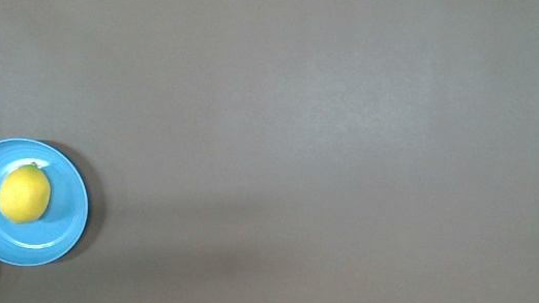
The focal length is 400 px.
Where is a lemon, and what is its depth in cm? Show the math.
Location: (23, 193)
Opposite edges: (12, 172), (36, 219)
Apparent size = √((36 − 12)² + (219 − 172)²) = 53 px
Real size ≈ 7.5 cm
Depth = focal length × real size / apparent size = 400 × 7.5 / 53 = 56.6 cm
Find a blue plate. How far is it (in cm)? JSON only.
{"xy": [59, 228], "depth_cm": 62.5}
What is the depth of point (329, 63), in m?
0.611
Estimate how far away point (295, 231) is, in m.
0.642
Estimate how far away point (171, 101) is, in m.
0.617
